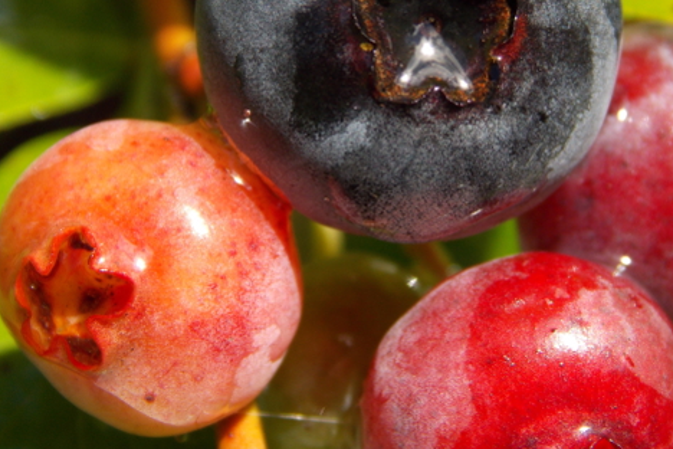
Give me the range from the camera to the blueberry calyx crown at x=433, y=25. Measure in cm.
Around 3.9 centimetres.
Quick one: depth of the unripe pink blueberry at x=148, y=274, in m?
Around 0.039 metres.
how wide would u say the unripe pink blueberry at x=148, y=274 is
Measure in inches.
Around 0.4 inches.
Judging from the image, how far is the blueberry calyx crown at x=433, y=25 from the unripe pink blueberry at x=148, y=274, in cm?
Around 1.3 centimetres.
